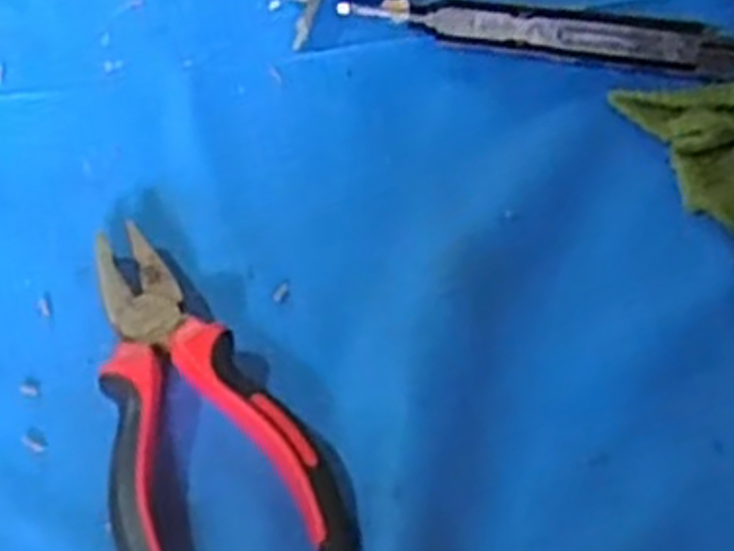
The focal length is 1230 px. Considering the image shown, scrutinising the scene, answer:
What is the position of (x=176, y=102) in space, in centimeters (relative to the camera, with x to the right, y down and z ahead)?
(-8.1, -7.4, 52.1)

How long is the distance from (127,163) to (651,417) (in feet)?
0.75

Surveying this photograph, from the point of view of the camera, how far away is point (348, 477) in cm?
41.4

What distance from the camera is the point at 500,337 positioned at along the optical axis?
0.44 metres

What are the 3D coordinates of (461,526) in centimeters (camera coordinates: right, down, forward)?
(3.1, 8.1, 40.2)

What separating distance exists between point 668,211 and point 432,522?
163 millimetres

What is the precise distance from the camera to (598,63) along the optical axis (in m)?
0.53

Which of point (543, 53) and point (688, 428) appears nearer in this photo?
point (688, 428)

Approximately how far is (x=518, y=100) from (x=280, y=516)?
0.21 m

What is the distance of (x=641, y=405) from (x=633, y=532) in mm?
46

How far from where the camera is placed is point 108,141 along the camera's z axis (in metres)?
0.51

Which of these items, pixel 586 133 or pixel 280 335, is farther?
pixel 586 133

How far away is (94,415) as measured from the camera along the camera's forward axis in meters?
0.43

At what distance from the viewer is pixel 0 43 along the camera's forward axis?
0.54m

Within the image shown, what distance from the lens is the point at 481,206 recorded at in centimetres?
47.6

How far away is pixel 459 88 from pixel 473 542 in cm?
20.5

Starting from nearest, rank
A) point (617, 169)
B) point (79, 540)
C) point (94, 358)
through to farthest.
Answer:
1. point (79, 540)
2. point (94, 358)
3. point (617, 169)

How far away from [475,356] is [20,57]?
0.25 metres

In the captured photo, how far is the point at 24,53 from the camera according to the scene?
537 mm

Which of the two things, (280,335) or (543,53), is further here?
(543,53)

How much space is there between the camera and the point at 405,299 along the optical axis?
0.45 metres

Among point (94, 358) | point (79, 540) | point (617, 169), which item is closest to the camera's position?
point (79, 540)

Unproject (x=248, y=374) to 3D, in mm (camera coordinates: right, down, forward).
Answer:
(-43, 36, 442)
